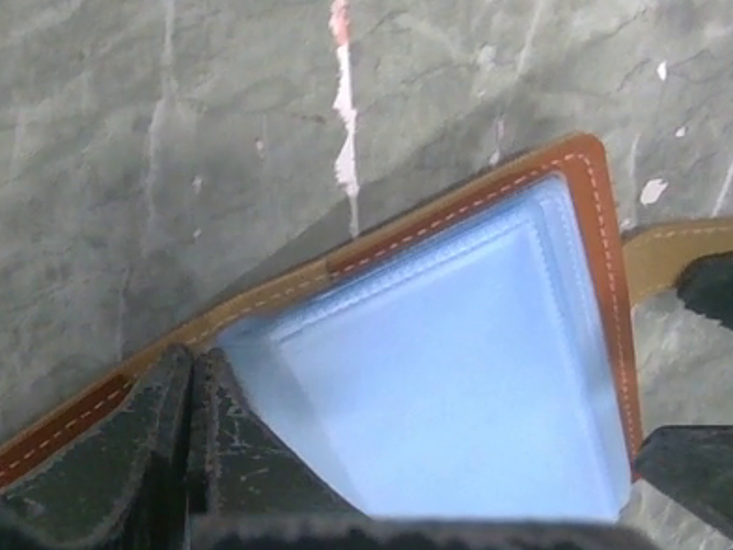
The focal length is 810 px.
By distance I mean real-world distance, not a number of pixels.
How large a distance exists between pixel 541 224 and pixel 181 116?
0.071 metres

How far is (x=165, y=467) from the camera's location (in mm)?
87

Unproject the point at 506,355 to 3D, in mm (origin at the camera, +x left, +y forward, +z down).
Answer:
(-27, 168, 16)

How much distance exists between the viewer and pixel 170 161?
0.451 feet

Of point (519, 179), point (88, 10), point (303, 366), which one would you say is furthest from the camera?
point (519, 179)

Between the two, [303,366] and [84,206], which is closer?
[84,206]

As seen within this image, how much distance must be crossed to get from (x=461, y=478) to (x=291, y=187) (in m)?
0.074

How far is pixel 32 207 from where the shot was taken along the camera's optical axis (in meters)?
0.126

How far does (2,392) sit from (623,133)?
0.483 ft

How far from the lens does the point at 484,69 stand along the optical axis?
0.169 m

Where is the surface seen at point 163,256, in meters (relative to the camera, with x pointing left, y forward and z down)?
(0.037, 0.142, -0.003)

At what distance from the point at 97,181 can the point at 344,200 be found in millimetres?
50

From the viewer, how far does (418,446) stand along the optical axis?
0.562 ft

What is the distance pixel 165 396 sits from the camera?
0.358 ft

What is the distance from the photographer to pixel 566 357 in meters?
0.175

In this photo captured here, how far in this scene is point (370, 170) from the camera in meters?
0.161

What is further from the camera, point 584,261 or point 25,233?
point 584,261

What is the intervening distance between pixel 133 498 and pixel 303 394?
82mm

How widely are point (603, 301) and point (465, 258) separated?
4.3 cm

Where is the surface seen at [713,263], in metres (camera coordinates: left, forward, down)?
(-0.079, 0.202, -0.003)

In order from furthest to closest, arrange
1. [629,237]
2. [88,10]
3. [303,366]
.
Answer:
[629,237]
[303,366]
[88,10]

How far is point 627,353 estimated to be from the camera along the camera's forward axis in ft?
0.653

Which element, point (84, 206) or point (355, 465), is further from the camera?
point (355, 465)
